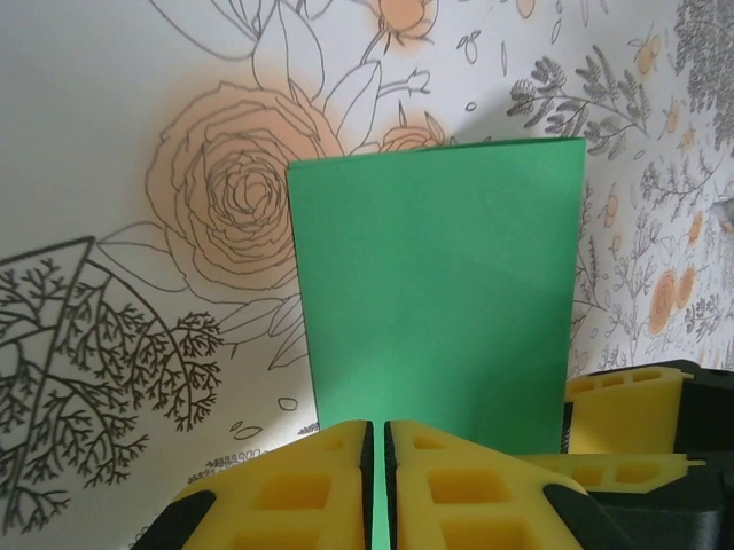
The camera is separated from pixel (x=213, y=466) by 0.091 metres.
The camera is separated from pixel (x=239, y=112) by 0.080 metres.
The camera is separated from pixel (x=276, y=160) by 0.086 metres.
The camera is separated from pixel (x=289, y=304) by 0.095 metres.
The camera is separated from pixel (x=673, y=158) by 0.225 metres.
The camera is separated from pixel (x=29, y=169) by 0.062 metres.
